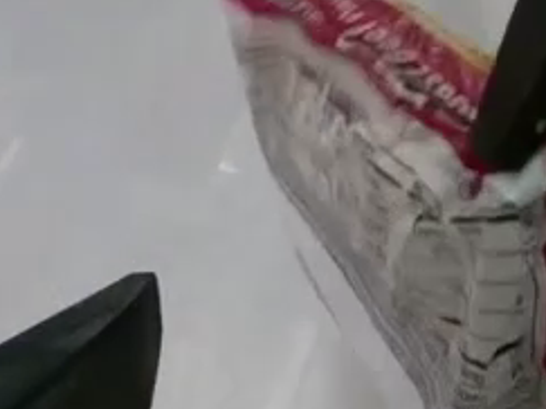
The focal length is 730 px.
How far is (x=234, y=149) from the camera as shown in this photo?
0.311 metres

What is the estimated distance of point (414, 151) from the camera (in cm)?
9.7

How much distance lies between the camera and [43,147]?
0.329 meters

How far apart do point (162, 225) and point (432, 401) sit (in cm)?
19.9

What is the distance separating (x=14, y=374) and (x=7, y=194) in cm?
25.9

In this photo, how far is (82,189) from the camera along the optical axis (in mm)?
314

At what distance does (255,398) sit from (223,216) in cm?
7.6

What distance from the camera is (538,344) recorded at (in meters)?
0.099

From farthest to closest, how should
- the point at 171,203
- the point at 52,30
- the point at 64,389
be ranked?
the point at 52,30 > the point at 171,203 > the point at 64,389

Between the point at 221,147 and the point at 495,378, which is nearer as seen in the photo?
the point at 495,378

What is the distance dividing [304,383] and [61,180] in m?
0.139

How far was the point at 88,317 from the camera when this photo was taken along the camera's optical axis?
0.298ft

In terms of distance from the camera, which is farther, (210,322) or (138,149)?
(138,149)

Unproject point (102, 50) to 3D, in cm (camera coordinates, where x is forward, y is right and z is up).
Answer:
(35.3, -8.1, 7.4)

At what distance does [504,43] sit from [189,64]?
0.861 feet

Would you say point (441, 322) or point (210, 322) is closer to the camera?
point (441, 322)

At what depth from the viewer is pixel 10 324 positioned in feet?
0.941

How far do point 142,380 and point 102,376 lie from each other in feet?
0.046

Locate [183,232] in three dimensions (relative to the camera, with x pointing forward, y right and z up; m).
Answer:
(0.295, -0.035, -0.011)

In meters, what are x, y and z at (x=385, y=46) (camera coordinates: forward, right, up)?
(0.107, 0.017, 0.024)

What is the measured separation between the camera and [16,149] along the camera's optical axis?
1.086 ft

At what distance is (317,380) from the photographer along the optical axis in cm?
25.5

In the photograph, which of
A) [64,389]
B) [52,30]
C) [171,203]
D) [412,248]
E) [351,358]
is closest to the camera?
[64,389]
